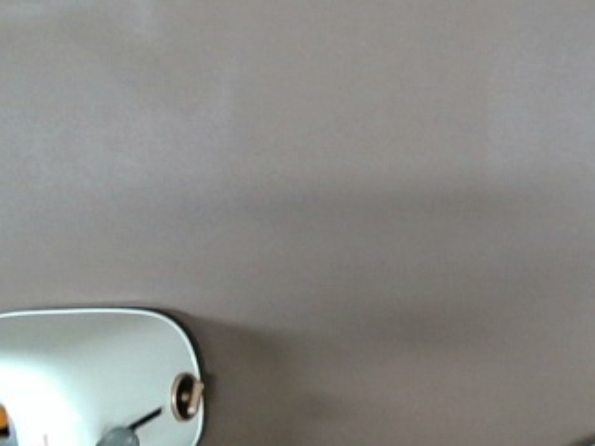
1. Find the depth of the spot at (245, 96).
0.590 metres
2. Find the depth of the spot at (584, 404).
0.506 metres
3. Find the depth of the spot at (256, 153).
0.590 metres
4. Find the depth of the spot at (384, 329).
0.562 metres
